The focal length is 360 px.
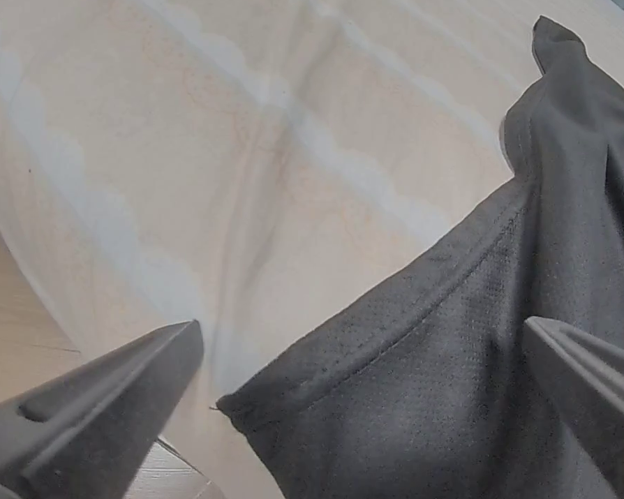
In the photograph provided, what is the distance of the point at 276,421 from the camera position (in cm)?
9.0

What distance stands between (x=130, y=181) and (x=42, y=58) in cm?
7.2

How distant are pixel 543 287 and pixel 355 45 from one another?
0.466ft

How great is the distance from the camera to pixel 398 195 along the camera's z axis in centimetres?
12.8

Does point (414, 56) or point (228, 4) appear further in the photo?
point (414, 56)

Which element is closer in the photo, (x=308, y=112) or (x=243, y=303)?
(x=243, y=303)

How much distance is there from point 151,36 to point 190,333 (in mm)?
119

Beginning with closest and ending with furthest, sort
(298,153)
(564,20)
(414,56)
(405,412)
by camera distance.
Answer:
1. (405,412)
2. (298,153)
3. (414,56)
4. (564,20)

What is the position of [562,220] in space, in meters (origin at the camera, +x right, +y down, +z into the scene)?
(0.098, -0.007, 0.123)

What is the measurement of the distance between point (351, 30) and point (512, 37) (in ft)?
0.553

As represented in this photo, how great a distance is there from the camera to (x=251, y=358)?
9.9cm

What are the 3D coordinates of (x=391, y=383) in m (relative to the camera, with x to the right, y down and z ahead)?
(0.021, 0.037, 0.098)

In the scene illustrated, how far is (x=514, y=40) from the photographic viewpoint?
23.1cm

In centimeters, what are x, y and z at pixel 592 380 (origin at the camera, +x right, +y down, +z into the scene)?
(5.7, 3.2, 6.4)

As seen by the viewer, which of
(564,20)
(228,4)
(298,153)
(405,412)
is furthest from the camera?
(564,20)

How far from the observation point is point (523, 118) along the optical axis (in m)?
0.156

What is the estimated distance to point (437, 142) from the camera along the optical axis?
5.79 inches

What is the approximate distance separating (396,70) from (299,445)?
163 mm

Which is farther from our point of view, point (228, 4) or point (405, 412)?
point (228, 4)

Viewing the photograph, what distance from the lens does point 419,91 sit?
0.527ft

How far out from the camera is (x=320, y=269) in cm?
11.0

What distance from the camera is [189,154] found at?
116 mm

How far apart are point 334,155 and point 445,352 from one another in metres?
0.077
